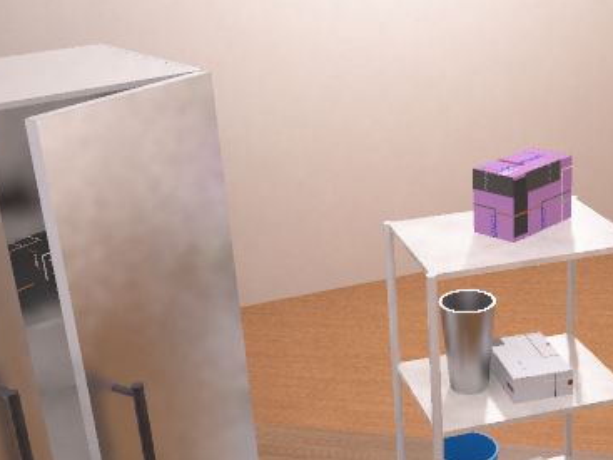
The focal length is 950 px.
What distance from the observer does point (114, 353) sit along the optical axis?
0.878 meters

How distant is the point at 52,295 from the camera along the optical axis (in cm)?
98.3

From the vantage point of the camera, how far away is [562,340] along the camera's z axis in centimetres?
125.2

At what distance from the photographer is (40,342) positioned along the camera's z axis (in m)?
1.208

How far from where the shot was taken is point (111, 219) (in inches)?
33.63

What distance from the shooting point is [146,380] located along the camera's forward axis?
0.915m

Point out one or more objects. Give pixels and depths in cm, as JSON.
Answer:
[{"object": "box", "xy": [521, 194], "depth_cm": 105.9}, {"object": "cup", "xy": [468, 338], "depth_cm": 110.8}]

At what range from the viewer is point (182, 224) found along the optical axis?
0.929 m

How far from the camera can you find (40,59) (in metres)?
1.076
